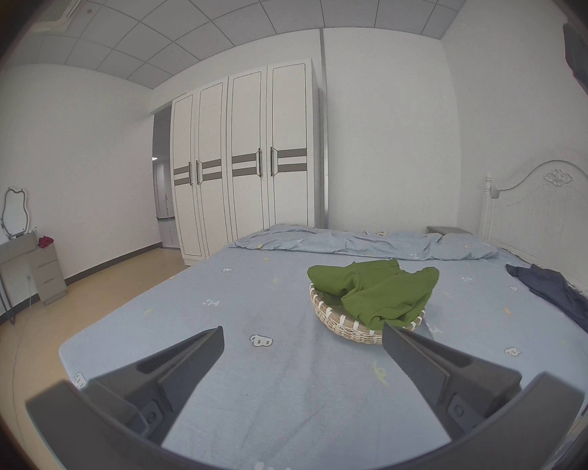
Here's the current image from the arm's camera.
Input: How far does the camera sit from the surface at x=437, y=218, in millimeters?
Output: roughly 1562mm
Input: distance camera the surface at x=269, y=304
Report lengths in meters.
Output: roughly 0.474m
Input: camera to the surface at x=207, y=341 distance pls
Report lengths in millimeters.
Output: roughly 73mm
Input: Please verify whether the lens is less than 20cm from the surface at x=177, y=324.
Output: no
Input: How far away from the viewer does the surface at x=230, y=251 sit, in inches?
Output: roughly 38.4in
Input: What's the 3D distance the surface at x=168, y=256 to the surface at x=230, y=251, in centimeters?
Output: roughly 211.5cm
